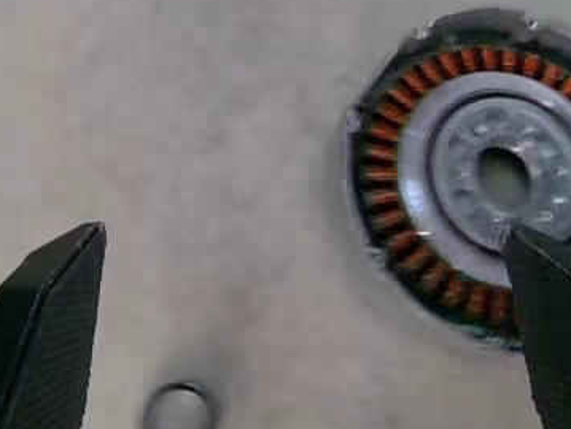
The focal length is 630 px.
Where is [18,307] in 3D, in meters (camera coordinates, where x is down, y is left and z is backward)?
(0.011, 0.032, -0.075)

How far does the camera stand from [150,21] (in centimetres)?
18.2

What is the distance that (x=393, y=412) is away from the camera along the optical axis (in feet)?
0.539

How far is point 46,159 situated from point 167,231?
3.9 cm

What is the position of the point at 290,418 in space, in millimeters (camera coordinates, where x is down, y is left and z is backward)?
(50, -1, -161)

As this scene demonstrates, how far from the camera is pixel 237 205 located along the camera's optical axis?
0.173m

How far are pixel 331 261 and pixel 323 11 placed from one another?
3.07 inches

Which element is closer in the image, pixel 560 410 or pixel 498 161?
pixel 560 410

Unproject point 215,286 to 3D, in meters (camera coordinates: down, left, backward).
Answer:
(0.019, 0.018, -0.166)

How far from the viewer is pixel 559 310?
0.091 metres

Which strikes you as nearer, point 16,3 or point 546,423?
point 546,423

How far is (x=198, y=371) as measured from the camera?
160mm

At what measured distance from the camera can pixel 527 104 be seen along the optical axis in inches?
6.79

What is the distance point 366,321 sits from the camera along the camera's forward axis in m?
0.170

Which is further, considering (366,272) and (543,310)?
(366,272)

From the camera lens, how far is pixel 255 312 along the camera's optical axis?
0.546ft

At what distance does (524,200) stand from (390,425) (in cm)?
6.7

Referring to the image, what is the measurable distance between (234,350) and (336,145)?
6.4 cm

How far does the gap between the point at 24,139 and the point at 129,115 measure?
0.029 metres

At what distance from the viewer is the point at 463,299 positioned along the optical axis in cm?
16.1

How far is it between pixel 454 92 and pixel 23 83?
120 mm
